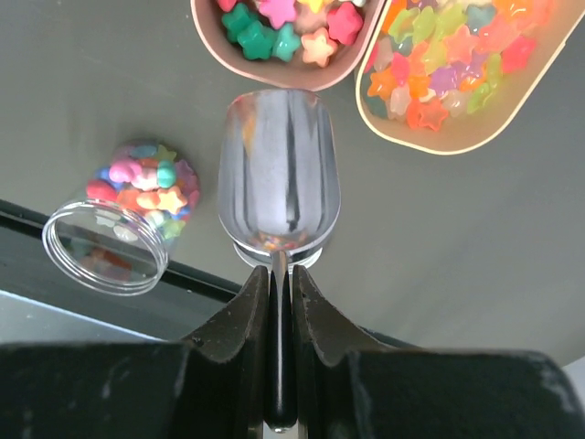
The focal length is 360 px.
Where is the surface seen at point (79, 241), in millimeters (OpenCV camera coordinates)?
(-165, 15, 276)

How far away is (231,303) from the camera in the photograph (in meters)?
0.102

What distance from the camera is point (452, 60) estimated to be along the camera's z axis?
232 millimetres

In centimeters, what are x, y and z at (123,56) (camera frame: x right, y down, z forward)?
(-12.3, -12.2, 26.0)

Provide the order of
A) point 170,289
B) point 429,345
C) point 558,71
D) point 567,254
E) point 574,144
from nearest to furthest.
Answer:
point 558,71 < point 574,144 < point 567,254 < point 170,289 < point 429,345

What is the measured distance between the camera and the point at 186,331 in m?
0.477

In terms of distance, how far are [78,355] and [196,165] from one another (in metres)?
0.295

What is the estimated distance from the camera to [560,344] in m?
0.440

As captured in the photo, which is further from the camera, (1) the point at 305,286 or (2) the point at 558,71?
(2) the point at 558,71

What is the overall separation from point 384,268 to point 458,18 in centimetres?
23.6

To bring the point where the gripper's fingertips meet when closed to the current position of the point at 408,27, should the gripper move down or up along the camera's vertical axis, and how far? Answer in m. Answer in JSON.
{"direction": "up", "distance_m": 0.141}

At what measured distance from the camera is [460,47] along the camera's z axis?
0.227m

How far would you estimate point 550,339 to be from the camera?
1.431 feet

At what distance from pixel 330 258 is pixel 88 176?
247 mm

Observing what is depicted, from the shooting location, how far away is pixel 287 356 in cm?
9.9

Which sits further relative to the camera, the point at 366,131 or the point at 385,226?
the point at 385,226

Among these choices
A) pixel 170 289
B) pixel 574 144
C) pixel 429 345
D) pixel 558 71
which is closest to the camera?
pixel 558 71

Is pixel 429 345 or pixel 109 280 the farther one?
pixel 429 345

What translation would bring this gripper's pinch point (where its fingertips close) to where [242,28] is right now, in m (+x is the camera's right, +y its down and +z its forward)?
(-0.028, -0.142, 0.075)

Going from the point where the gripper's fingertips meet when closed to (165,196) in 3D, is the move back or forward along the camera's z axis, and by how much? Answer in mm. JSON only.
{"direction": "forward", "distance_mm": 140}

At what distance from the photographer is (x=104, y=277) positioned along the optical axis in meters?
0.285

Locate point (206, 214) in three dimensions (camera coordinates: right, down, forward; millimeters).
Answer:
(-84, -8, 349)

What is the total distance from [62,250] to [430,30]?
296 mm

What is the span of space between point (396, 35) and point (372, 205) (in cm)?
14.6

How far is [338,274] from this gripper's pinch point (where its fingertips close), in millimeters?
248

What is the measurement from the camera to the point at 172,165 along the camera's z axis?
295 mm

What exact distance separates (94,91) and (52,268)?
0.239 m
